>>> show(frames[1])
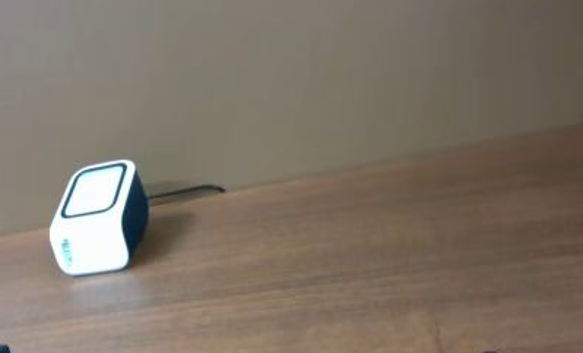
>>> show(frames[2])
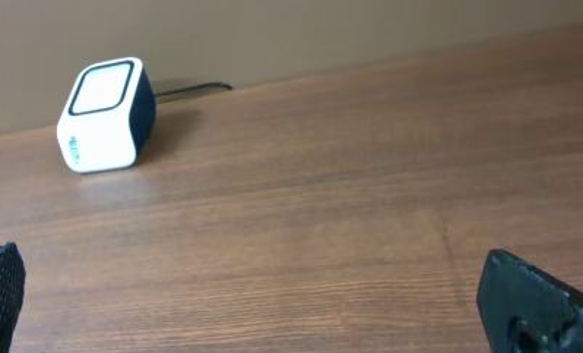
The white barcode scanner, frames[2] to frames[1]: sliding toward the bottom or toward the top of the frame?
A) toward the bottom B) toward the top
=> A
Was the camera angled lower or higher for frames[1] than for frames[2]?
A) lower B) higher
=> B
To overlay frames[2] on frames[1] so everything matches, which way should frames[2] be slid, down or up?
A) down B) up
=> A
